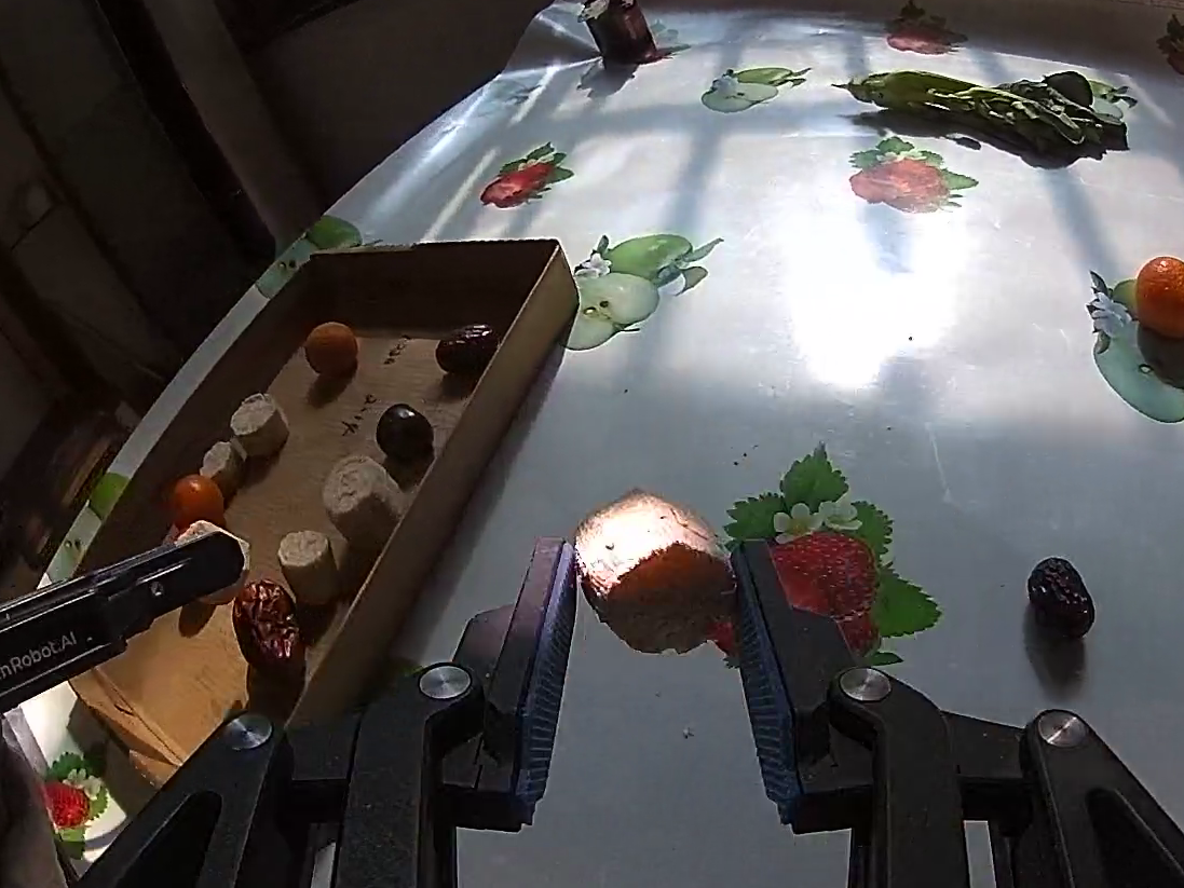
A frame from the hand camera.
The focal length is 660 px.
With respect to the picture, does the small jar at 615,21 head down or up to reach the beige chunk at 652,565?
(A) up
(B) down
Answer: (B)
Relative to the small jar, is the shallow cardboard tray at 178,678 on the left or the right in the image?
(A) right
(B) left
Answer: (B)
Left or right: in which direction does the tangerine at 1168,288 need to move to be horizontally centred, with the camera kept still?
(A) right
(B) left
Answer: (B)
